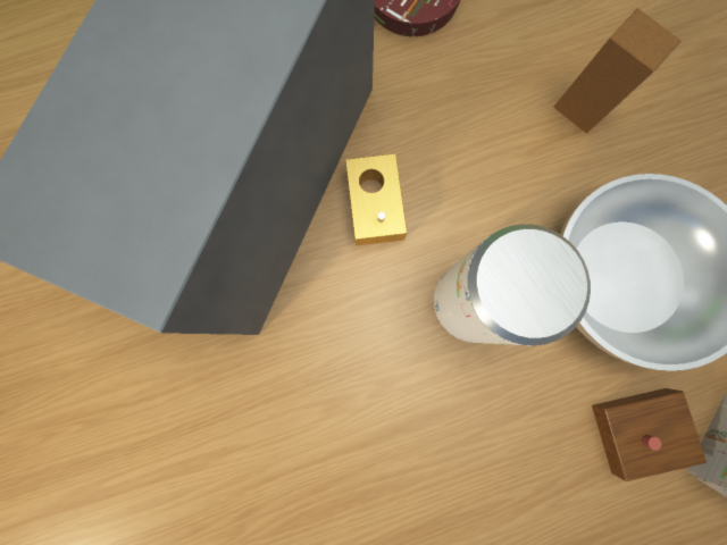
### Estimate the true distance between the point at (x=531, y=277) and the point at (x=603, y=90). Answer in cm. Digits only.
19

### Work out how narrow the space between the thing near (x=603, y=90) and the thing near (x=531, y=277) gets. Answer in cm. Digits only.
15

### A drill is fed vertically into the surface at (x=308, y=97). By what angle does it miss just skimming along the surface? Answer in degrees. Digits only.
0

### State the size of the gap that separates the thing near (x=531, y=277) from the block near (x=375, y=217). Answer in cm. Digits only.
4

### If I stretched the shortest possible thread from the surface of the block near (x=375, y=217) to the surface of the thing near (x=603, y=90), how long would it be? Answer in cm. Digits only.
15

